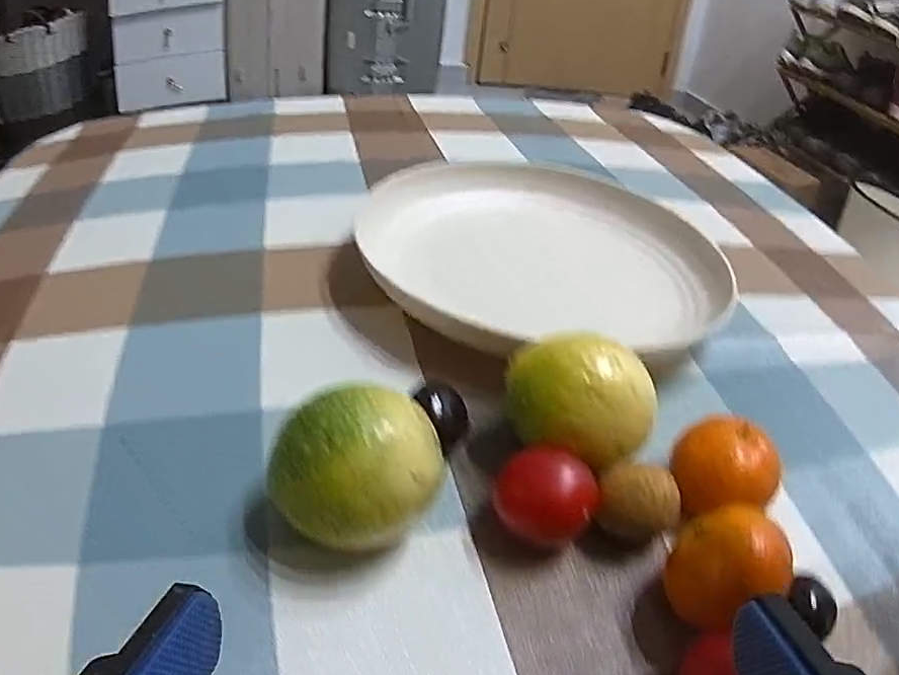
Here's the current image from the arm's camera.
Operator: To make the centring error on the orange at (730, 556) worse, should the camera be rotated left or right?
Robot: left
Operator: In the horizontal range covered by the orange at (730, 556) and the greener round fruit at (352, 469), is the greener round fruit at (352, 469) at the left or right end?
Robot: left
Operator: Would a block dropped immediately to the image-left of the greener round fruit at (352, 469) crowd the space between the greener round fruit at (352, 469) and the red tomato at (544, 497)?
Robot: no
